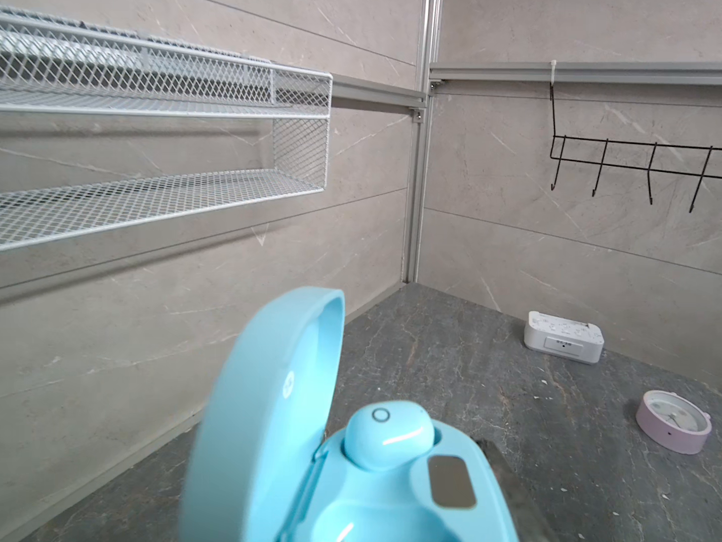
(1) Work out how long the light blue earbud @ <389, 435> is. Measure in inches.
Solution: ~0.9in.
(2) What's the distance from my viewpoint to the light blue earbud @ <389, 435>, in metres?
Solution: ~0.082m.
